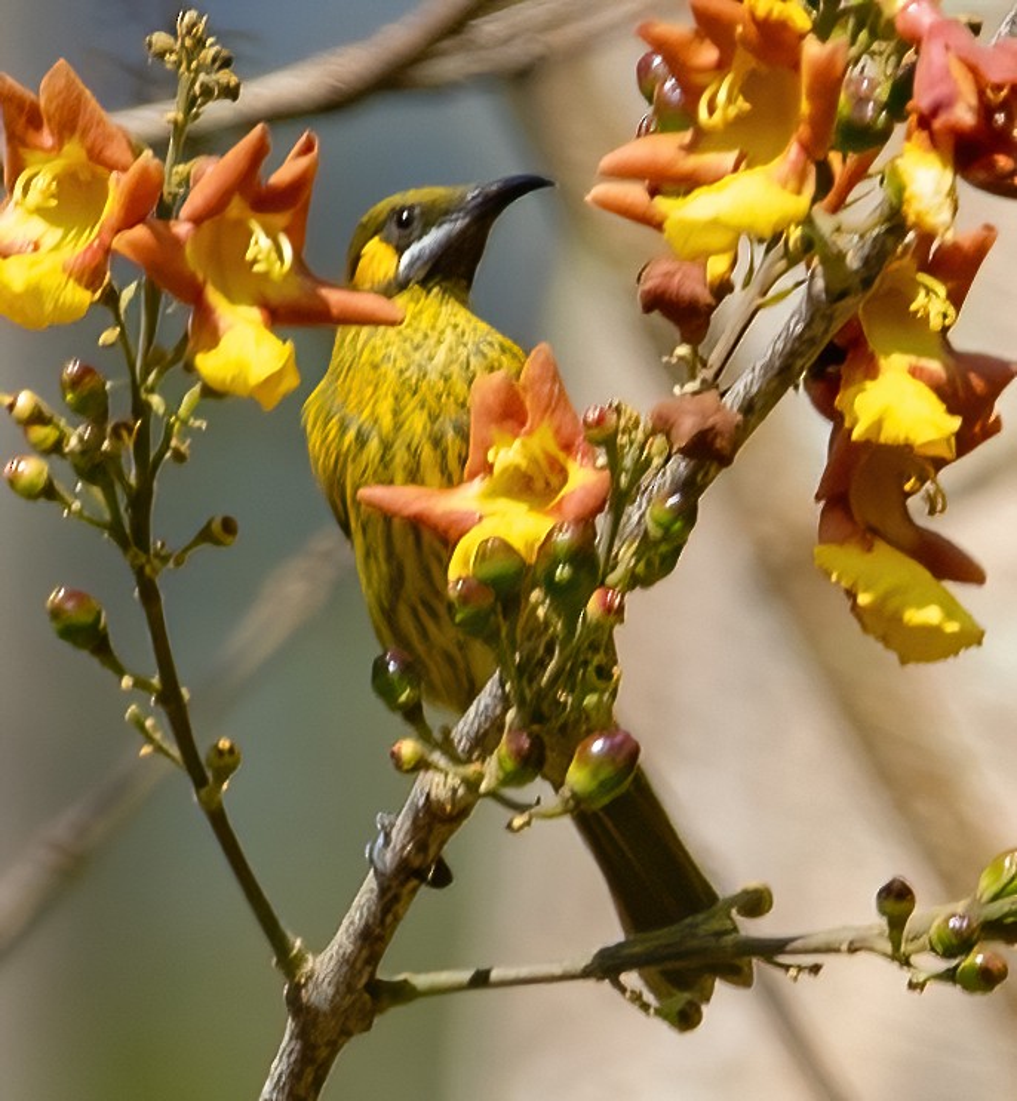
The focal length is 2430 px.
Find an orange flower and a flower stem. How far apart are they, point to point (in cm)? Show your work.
Orange flower: pixel (246, 268), depth ≈ 48.7 cm
Flower stem: pixel (200, 780), depth ≈ 50.6 cm
Difference across the image ≈ 10.5 cm
Depth difference = 50.6 - 48.7 = 1.9 cm
Total distance = √(difference across the image² + depth difference²) = √(10.5² + 1.9²) = 10.7 cm
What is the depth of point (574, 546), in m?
0.477
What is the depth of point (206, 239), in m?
0.485
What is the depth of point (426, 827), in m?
0.535
